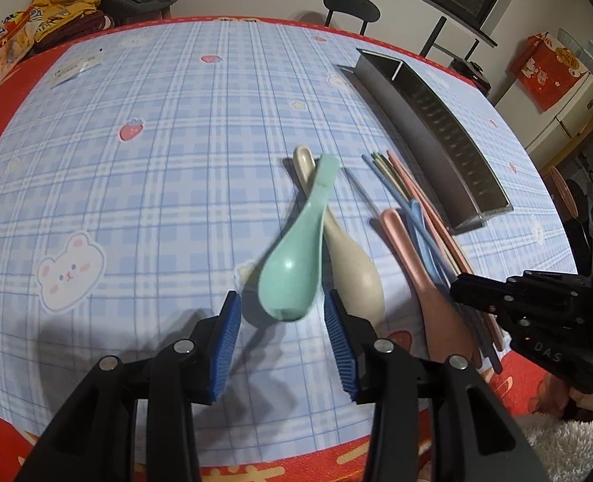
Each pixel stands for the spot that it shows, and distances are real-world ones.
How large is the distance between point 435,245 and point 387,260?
48 millimetres

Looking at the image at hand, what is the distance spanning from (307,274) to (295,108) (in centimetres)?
17.8

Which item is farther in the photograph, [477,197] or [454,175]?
[477,197]

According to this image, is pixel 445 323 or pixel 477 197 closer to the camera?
pixel 445 323

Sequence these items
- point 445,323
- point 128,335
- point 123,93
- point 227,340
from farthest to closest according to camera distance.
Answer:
point 123,93, point 445,323, point 128,335, point 227,340

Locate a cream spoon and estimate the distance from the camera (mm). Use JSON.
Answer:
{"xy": [349, 259], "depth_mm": 168}

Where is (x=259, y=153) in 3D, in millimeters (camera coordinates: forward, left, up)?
(207, 31, 74)

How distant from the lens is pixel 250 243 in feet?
0.565

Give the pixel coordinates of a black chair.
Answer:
(351, 7)

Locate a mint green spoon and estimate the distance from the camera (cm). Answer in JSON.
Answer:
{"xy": [301, 251], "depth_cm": 17.0}

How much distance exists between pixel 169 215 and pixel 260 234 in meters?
0.067

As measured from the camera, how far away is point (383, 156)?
0.238 metres

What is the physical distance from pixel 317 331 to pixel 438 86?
0.537 meters

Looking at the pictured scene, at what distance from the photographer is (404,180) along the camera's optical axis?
221 mm

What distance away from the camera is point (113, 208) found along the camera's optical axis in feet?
0.510

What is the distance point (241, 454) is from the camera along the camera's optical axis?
0.113 metres

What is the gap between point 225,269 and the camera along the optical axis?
6.32 inches

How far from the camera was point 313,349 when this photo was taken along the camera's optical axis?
6.02 inches

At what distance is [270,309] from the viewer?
143 mm

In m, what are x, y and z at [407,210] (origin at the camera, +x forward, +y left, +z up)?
(0.203, -0.094, 0.025)
